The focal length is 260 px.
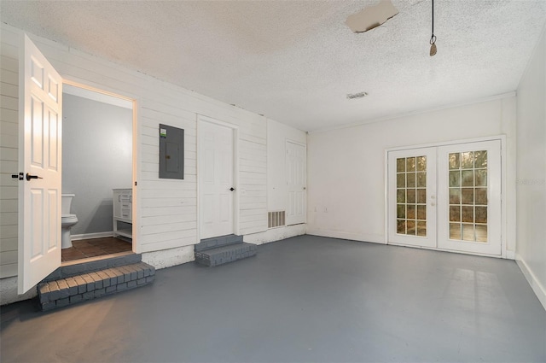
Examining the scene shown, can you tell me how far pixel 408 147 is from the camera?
526 centimetres

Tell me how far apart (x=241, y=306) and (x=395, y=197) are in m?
4.18

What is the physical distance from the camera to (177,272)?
3.59 m

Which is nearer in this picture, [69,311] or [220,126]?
[69,311]

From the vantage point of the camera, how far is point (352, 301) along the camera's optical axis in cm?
264

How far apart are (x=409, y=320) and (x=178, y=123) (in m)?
3.84

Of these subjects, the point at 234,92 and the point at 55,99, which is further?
the point at 234,92

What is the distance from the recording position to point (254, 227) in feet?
17.4

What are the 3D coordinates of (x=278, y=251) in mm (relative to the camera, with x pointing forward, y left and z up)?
(4871, -104, -1314)

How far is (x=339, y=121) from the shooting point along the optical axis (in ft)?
19.5

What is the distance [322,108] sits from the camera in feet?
16.6

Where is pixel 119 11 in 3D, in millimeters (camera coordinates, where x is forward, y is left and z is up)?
(2367, 1406, 1550)

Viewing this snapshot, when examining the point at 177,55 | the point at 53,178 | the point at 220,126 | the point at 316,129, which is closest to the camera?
the point at 53,178

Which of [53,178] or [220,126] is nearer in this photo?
[53,178]

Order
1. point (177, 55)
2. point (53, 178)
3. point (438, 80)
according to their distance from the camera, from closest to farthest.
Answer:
point (53, 178) < point (177, 55) < point (438, 80)

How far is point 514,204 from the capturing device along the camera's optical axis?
13.9 ft

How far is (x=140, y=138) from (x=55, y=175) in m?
1.09

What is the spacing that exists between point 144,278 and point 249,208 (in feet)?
7.98

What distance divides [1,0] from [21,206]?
1839 mm

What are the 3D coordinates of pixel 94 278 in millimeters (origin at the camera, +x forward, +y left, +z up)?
(2771, 1910, -1040)

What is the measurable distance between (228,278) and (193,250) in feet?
3.56

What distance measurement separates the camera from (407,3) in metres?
2.24

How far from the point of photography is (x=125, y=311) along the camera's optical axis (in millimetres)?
2432
